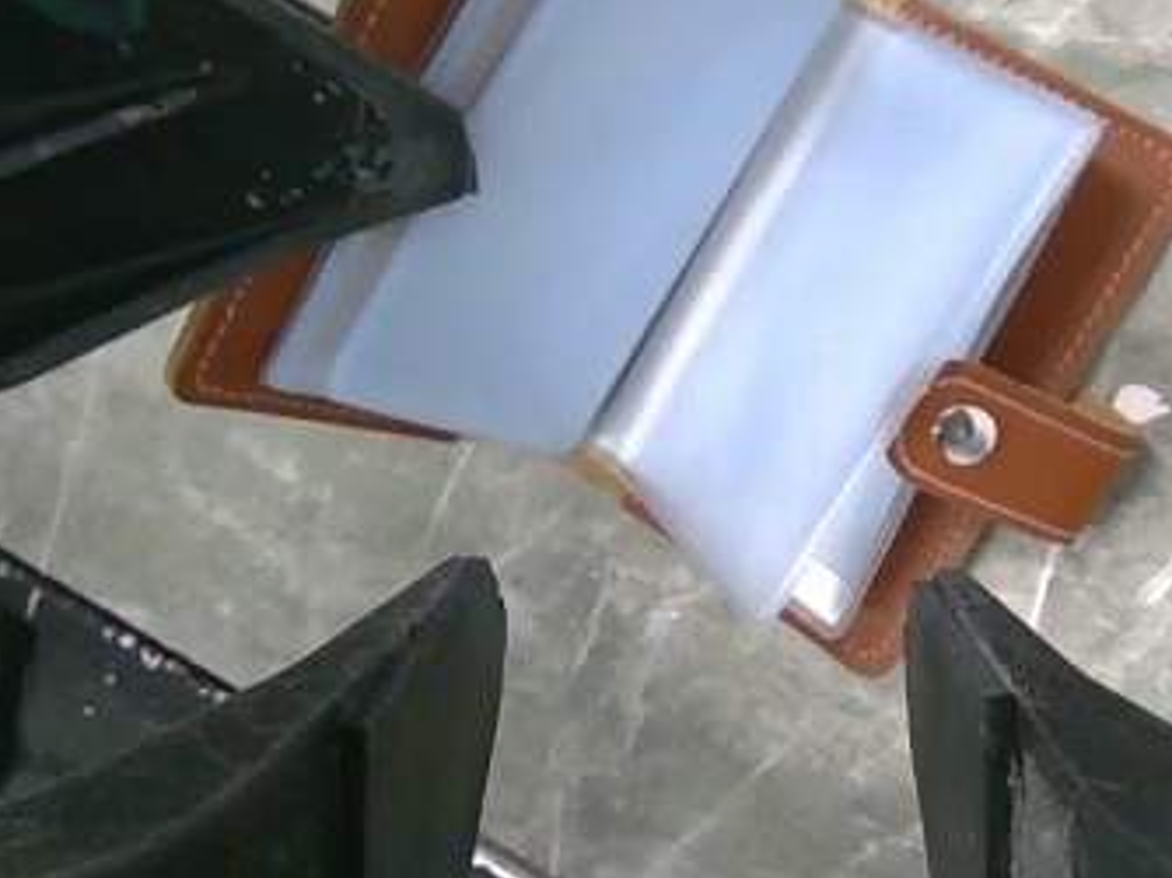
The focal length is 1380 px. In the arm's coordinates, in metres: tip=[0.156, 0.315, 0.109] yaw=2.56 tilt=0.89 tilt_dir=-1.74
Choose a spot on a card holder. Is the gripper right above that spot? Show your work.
Card holder: at (1051, 459)
Where the gripper would land: (931, 506)
Error right in the image ≈ 0.017 m
Error up in the image ≈ 0.007 m
Image right, in the arm's axes = (cos(yaw), sin(yaw)) = (cos(2.56), sin(2.56)) = (-0.836, 0.549)
Image up, in the arm's axes = (-sin(yaw), cos(yaw)) = (-0.549, -0.836)
Move = error right × image right + error up × image up = 0.017 × (-0.836, 0.549) + 0.007 × (-0.549, -0.836) = (-0.018, 0.003) m
Goal = tip + move = (0.156, 0.315) + (-0.018, 0.003) = (0.138, 0.318) m
Length of the move = √((-0.018)² + 0.003²) = 0.018 m
Lined up (within 0.02 m)? 0.018 < 0.02, so yes
